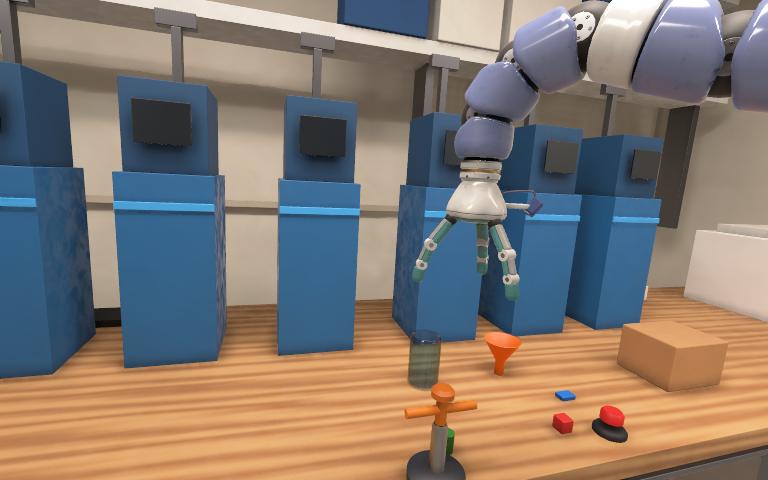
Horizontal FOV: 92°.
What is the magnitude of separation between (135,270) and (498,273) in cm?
113.0

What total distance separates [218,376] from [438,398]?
61.2 cm

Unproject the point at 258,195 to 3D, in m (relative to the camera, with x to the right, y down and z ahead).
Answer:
(-0.813, -0.288, 2.409)

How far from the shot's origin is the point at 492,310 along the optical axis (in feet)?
4.603

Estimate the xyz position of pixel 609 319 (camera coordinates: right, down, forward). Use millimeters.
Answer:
(857, 302, 1414)

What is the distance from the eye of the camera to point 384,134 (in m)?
2.576

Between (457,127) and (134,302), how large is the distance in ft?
3.285

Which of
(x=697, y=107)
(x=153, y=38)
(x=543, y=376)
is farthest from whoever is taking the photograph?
(x=697, y=107)

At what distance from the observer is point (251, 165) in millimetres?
2366

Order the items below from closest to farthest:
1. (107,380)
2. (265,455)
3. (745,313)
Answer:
(265,455) < (107,380) < (745,313)

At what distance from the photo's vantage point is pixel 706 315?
5.417 ft

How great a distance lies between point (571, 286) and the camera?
59.59 inches

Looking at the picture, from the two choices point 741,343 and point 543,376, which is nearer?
point 543,376

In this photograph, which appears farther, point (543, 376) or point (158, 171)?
point (543, 376)

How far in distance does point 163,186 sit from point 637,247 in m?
1.571

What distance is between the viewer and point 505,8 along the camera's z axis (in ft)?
6.622

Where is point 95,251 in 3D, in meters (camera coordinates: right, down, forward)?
(-1.708, 0.068, 2.203)

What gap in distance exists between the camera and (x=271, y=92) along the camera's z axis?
232.5 cm

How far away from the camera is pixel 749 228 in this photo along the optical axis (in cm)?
173.2

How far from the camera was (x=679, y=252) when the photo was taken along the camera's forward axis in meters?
3.053

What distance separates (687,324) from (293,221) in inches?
63.87

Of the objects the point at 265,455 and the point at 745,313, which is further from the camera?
the point at 745,313

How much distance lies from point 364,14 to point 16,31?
4.226 feet
